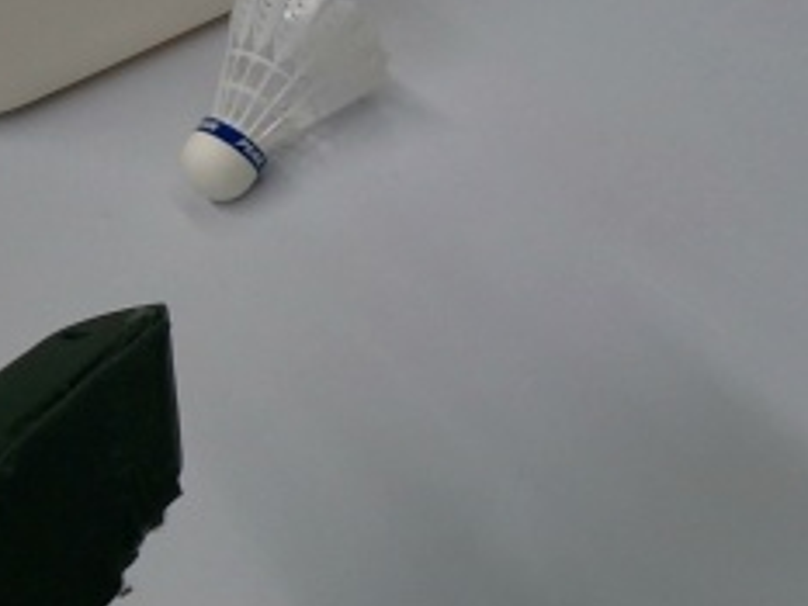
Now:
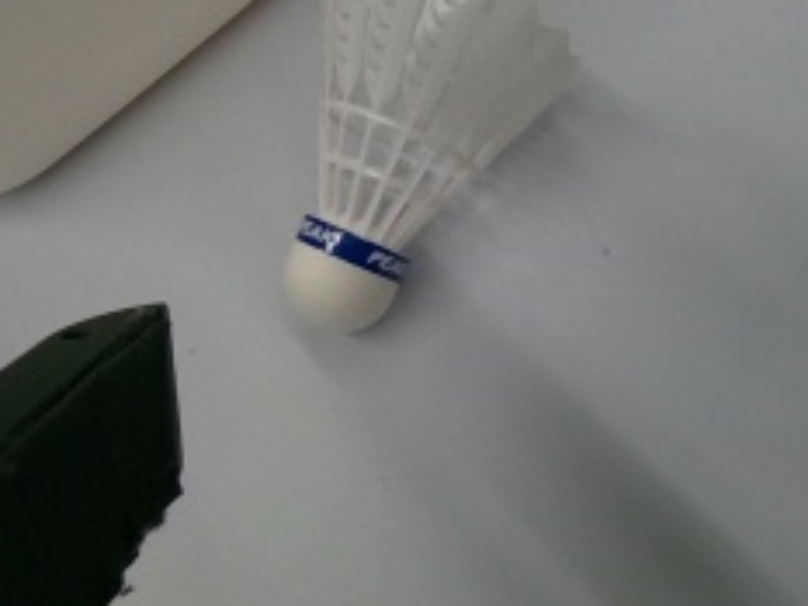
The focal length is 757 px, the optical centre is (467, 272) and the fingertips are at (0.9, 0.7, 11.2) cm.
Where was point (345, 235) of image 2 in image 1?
[227, 125]
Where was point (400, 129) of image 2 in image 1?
[269, 66]
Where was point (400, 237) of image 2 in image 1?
[262, 139]
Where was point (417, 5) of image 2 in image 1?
out of view
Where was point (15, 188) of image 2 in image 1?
out of view
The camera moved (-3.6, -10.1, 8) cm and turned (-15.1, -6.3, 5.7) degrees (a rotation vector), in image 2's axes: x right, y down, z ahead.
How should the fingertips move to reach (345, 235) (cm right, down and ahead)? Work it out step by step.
Match in image 1: (227, 125)
Lens distortion: small
Corrected for the turn = (227, 125) rotated by (15.1, 6.3, -5.7) degrees = (275, -67)
Shift in y = -67 − 235 = -302 px
Pixels from centre = -67 − 272 = -339 px
Depth = (focal length × move down − pixels from centre × move ahead) ÷ shift = (757 × (-10.1) − (-339) × 8) ÷ (-302) = (-7645.7 − (-2712)) ÷ (-302) = -4933.7 ÷ (-302) = 16.3 cm
Right of the camera = (x − centre x) × depth ÷ focal length = (345 − 467) × 16.3 ÷ 757 = -2.6 cm
Down from the camera = (y − centre y) × depth ÷ focal length = (235 − 272) × 16.3 ÷ 757 = -0.8 cm
From the fingertips = (right, down, depth) − fingertips = (-2.6, -0.8, 16.3) − (0.9, 0.7, 11.2) = (-3.5, -1.5, 5.1) cm
Would the fingertips close on that exact spot? no
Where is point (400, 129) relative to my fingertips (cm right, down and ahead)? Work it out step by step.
Match in image 1: (269, 66)
Lens distortion: small
Corrected for the turn = (269, 66) rotated by (15.1, 6.3, -5.7) degrees = (308, -142)
Shift in y = -142 − 129 = -271 px
Pixels from centre = -142 − 272 = -414 px
Depth = (focal length × move down − pixels from centre × move ahead) ÷ shift = (757 × (-10.1) − (-414) × 8) ÷ (-271) = (-7645.7 − (-3312)) ÷ (-271) = -4333.7 ÷ (-271) = 16.0 cm
Right of the camera = (x − centre x) × depth ÷ focal length = (400 − 467) × 16.0 ÷ 757 = -1.4 cm
Down from the camera = (y − centre y) × depth ÷ focal length = (129 − 272) × 16.0 ÷ 757 = -3.0 cm
From the fingertips = (right, down, depth) − fingertips = (-1.4, -3.0, 16.0) − (0.9, 0.7, 11.2) = (-2.3, -3.7, 4.8) cm
Would the fingertips close on that exact spot? no
